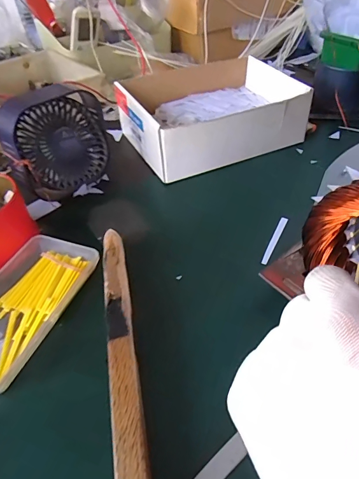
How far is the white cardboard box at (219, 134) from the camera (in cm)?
53.7
